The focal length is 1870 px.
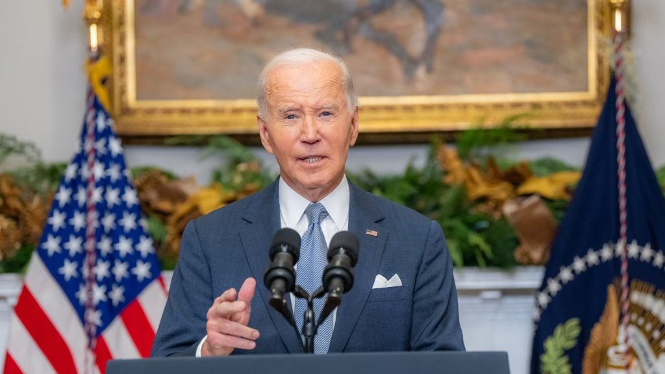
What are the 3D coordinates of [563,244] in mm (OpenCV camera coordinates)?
(1168, 291, 9477)

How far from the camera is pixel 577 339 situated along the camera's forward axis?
932 centimetres

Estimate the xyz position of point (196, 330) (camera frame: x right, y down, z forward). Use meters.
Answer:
(-0.38, 0.40, 5.16)

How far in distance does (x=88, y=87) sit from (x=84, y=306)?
141cm

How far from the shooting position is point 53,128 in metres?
11.4

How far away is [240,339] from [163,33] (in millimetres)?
7215

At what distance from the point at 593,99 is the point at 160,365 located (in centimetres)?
759

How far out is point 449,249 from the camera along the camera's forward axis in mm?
9633

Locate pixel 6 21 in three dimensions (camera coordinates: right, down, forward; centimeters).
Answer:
(-201, -102, 1153)

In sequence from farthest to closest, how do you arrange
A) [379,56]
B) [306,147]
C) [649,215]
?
1. [379,56]
2. [649,215]
3. [306,147]

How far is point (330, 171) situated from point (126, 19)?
6.13 m

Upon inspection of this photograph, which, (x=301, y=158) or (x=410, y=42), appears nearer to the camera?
(x=301, y=158)

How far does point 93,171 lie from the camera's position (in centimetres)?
1003

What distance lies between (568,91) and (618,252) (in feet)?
6.45

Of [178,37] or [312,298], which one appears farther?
[178,37]

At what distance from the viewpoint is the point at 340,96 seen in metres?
5.36

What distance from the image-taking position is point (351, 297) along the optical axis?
5238 mm

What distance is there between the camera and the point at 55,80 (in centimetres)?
1144

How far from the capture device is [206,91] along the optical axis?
36.9 feet

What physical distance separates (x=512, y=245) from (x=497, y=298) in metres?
0.40

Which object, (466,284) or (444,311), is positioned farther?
(466,284)

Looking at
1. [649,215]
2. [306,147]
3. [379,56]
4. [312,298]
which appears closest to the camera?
[312,298]

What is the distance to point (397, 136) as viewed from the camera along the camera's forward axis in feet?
36.3
